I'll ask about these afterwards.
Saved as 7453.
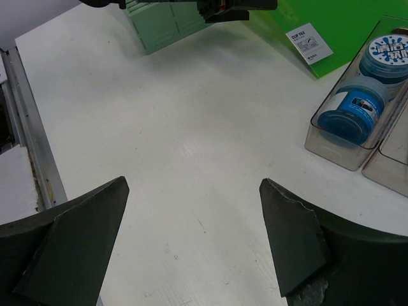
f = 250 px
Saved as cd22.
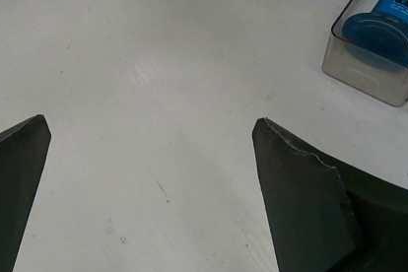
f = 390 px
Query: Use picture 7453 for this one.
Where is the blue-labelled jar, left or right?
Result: Right.
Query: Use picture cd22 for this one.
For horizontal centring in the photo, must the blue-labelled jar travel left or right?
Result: Left.
